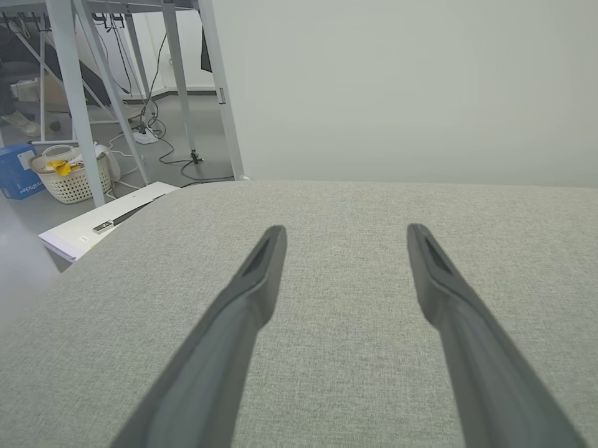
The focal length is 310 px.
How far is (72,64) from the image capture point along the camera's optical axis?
83.0 cm

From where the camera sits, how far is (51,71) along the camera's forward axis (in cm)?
211.7

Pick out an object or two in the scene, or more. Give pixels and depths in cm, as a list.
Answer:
- basket (73, 177): 119.6 cm

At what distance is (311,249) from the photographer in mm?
308

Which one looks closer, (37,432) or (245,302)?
(245,302)

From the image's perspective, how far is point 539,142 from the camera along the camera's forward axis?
50.8 centimetres

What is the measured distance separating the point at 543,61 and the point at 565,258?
1.263ft

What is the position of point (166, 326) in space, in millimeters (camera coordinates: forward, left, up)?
(255, 104, -82)

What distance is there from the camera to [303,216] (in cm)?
36.3

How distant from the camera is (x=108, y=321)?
10.54 inches

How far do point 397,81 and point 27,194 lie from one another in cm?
159.8

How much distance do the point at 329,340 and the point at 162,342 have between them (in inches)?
5.00

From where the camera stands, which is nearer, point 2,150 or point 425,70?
point 425,70

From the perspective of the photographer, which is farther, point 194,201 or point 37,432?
point 194,201

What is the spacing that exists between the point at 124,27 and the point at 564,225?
2790mm

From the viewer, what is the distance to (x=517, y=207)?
33.5 cm

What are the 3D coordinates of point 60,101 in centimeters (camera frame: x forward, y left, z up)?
(226.6, 170.1, 87.5)

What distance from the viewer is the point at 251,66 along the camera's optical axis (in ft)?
1.74
